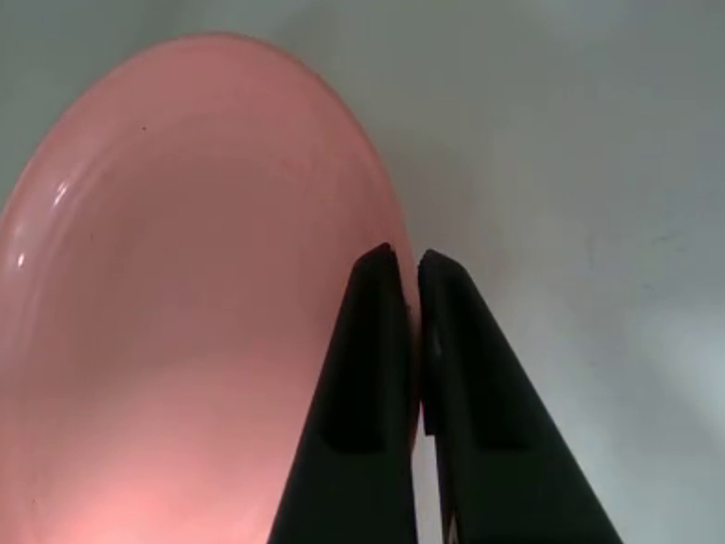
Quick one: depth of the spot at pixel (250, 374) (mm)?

164 millimetres.

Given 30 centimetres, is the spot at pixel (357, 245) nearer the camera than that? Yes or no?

Yes.

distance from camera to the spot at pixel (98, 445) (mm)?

185 millimetres.

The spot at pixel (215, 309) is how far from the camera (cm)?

17.1 centimetres.

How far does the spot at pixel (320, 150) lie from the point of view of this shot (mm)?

149 millimetres.

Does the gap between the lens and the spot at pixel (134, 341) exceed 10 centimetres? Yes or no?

Yes.

